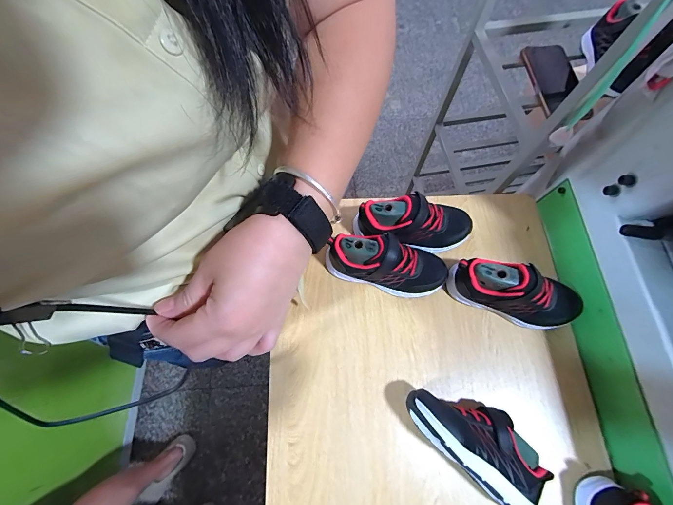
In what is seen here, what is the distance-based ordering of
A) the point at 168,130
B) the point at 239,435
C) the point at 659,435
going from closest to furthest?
the point at 168,130, the point at 659,435, the point at 239,435

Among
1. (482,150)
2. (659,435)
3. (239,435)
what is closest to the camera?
(659,435)

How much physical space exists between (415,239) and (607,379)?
1.086 ft

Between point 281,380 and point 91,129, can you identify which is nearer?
point 91,129

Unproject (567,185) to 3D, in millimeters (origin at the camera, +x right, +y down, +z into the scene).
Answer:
(365, -105, 481)

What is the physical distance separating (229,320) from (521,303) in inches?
16.16

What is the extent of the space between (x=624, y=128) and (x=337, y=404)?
52.8cm

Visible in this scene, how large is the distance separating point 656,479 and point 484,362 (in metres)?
0.215

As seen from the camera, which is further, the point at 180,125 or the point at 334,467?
the point at 334,467

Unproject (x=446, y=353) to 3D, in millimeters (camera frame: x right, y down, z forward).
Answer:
(168, 155, 468)

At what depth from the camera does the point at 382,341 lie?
1.550 feet

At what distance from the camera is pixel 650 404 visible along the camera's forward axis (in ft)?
1.215

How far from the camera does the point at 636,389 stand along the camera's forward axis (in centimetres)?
38.7

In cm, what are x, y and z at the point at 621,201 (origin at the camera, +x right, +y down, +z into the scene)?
(36.8, -6.6, 39.5)

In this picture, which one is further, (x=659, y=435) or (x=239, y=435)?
(x=239, y=435)

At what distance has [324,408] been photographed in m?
0.439

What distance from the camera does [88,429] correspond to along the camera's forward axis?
926 millimetres

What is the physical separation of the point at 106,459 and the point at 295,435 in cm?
89.8

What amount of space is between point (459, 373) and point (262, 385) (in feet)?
2.945

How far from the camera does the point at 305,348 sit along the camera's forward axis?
467 millimetres

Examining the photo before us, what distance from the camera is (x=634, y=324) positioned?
1.266ft

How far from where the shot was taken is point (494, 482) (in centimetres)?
35.5

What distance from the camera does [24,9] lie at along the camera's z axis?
0.376ft
